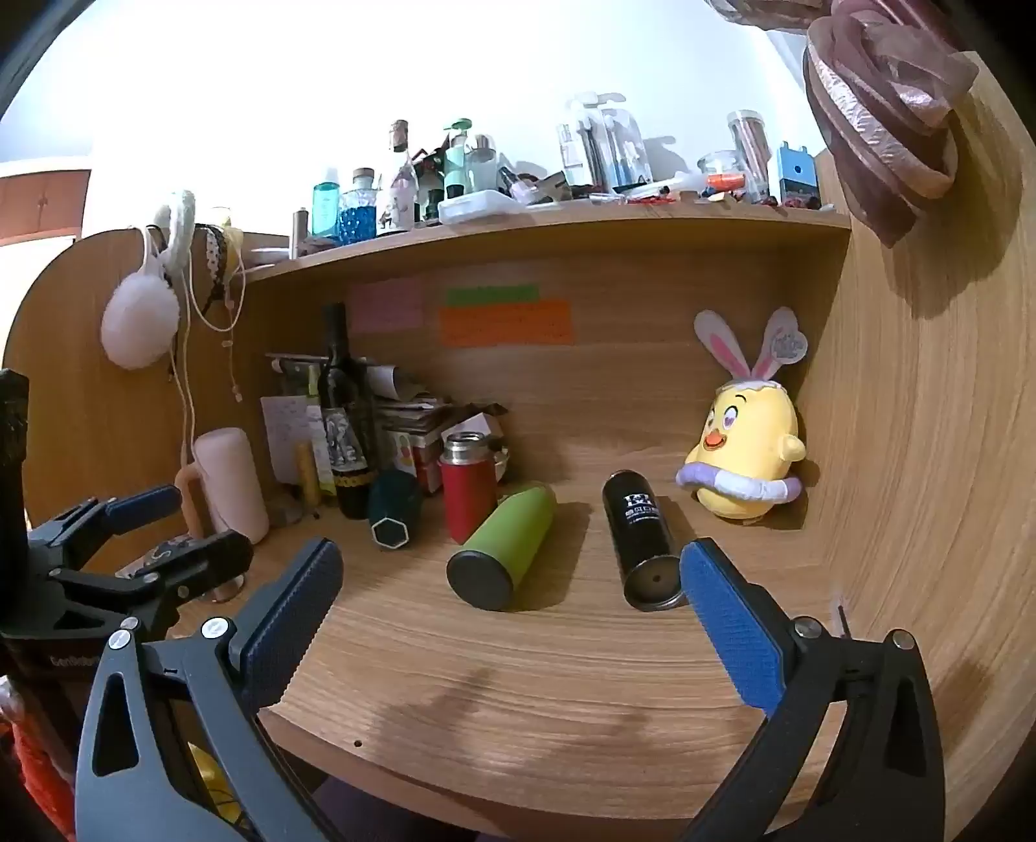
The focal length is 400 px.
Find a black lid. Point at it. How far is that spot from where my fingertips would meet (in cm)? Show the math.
Where the fingertips would meet: pixel (513, 540), depth ≈ 12.9 cm
Black lid: pixel (476, 577), depth ≈ 33.6 cm
Ahead = object depth − fingertip depth = 33.6 − 12.9 = 20.7 cm
Right of the fingertips ≈ -3.1 cm
Down from the fingertips ≈ 9.4 cm
Distance = √(ahead² + right² + down²) = √(20.7² + (-3.1)² + 9.4²) = 22.9 cm
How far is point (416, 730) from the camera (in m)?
0.213
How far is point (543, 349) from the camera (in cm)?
58.5
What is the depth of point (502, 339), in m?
0.596
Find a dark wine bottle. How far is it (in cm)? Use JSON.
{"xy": [347, 405], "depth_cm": 48.0}
